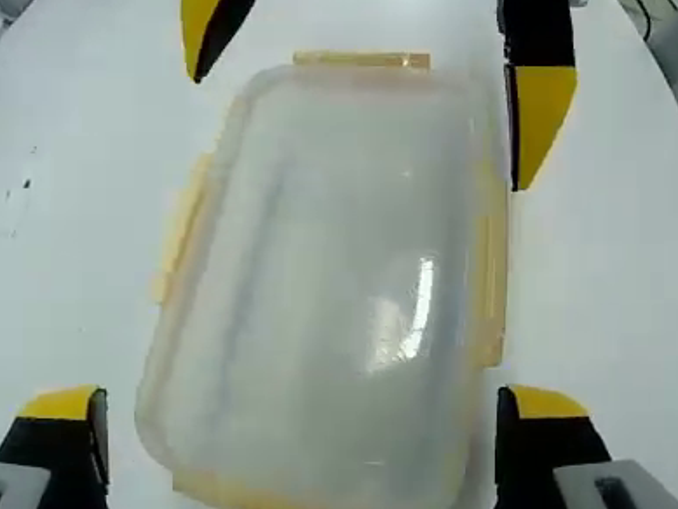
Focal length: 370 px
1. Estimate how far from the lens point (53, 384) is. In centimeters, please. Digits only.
19.1
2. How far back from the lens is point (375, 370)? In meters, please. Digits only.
0.173
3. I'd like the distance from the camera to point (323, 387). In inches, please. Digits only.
6.8
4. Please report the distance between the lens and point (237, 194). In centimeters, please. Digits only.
21.8
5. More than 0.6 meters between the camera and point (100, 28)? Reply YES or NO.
NO
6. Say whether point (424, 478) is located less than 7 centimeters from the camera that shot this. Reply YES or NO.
NO
